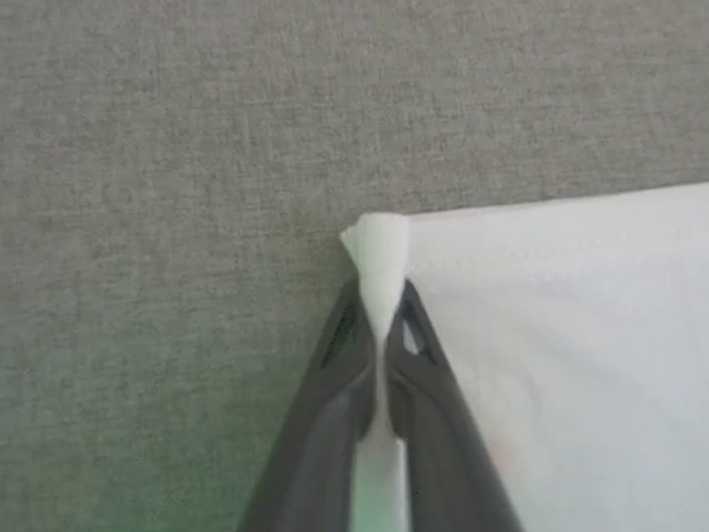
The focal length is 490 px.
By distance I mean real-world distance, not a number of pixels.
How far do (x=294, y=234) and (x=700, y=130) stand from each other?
3.80 inches

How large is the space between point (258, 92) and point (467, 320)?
2.52 inches

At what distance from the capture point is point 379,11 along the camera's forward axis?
0.106m

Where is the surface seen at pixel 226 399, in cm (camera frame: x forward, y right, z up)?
(9.5, -2.4, -2.5)

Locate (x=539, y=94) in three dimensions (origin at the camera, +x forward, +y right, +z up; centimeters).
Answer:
(10.7, 4.0, 3.8)

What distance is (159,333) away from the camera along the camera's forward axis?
0.095m

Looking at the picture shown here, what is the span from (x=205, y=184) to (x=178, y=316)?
2.6 cm

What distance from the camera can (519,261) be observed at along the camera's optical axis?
10.6 cm

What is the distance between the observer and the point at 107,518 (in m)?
0.092

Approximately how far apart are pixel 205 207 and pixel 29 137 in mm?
38

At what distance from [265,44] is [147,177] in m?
0.037

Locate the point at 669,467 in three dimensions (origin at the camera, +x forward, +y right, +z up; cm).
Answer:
(10.3, 6.6, -4.3)

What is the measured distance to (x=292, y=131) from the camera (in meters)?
0.100

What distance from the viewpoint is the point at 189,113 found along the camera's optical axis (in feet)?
0.326

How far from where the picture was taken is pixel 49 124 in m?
0.098

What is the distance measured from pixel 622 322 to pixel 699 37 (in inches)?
2.87

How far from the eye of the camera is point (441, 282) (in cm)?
10.5

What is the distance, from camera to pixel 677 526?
0.331 ft
